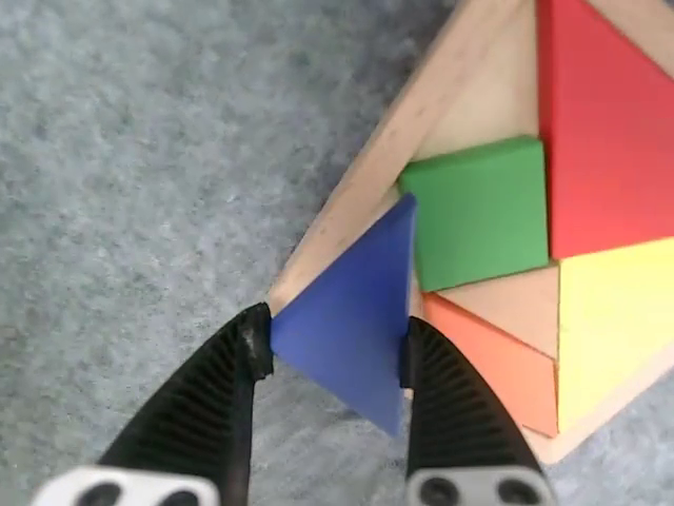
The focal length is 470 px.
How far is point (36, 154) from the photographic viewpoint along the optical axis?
0.124 meters

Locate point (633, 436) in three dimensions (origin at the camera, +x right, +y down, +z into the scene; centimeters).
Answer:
(11.3, 7.2, 18.8)

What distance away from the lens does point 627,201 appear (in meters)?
0.132

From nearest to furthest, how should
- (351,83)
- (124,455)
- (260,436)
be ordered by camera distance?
(124,455) < (351,83) < (260,436)

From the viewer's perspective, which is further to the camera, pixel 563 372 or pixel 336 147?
pixel 563 372

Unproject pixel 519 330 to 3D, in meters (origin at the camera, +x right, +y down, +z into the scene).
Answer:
(0.054, 0.024, 0.148)

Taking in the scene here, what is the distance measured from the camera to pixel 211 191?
13.1 centimetres

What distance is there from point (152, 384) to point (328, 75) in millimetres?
114

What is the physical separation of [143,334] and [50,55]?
8.2 centimetres

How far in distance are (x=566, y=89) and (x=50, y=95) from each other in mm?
127

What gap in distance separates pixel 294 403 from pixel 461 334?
6.4 centimetres

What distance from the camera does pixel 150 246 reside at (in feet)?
0.450

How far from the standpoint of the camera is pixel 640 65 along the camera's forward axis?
115 mm

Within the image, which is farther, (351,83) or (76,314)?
(76,314)

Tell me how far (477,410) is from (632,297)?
0.085 metres

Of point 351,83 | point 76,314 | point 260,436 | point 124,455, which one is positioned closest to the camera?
point 124,455

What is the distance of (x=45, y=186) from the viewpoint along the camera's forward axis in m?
0.128

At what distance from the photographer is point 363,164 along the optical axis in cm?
12.1

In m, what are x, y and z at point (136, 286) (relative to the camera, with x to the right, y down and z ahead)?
(-0.063, 0.010, 0.143)

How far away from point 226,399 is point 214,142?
0.067 meters

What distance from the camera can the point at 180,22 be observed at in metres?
0.113

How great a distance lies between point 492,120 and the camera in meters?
0.126

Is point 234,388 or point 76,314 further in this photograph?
point 76,314
